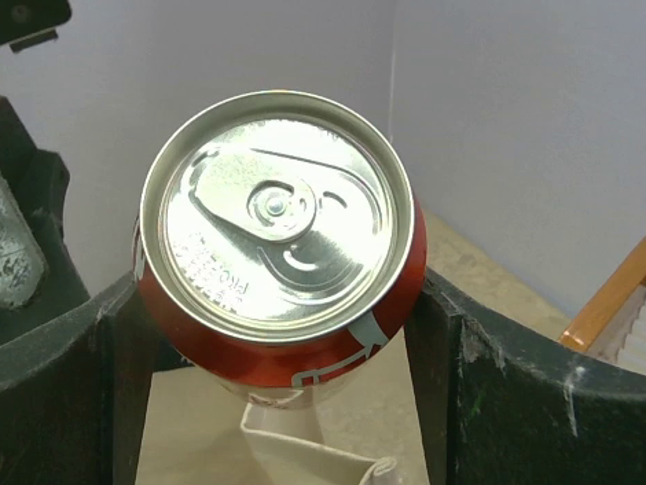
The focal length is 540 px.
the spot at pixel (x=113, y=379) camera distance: 0.102 metres.
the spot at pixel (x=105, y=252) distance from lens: 0.627 metres.
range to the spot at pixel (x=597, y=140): 0.511 metres.
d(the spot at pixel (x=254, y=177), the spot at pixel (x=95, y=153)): 0.504 metres.
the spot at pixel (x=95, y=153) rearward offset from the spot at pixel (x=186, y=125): 0.440 metres.
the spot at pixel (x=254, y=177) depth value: 0.109 metres.
